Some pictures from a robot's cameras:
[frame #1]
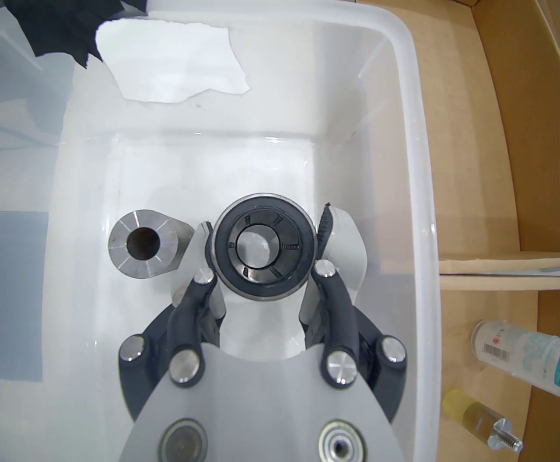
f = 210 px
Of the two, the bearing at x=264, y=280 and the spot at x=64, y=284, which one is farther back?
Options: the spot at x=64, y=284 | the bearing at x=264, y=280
the spot at x=64, y=284
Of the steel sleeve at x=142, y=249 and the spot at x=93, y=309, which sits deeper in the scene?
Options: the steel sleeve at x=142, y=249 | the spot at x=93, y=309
the spot at x=93, y=309
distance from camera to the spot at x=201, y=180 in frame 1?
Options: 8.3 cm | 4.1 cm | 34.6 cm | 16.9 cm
16.9 cm
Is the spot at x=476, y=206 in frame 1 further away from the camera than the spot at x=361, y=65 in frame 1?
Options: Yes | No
Yes
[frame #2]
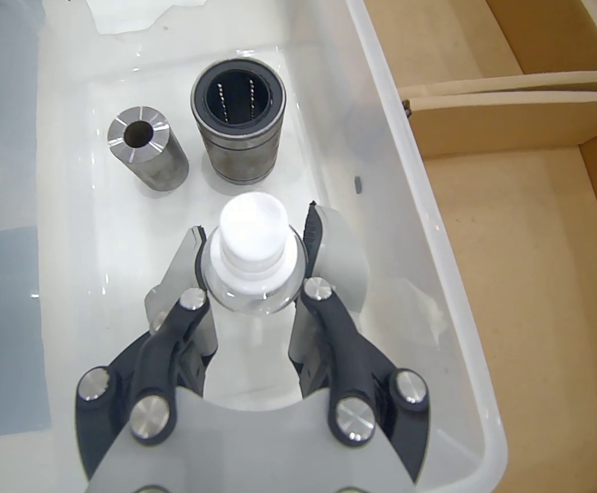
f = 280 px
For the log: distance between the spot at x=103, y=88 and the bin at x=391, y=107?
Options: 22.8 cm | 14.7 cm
22.8 cm
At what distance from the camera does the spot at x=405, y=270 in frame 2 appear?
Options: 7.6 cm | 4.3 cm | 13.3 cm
13.3 cm
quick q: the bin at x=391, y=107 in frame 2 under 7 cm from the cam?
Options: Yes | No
No
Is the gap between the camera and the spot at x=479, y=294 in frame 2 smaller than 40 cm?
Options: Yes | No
Yes
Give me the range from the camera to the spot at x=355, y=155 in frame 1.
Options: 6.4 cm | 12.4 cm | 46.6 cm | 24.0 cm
12.4 cm
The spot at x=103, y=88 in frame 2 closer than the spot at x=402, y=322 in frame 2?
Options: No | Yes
No
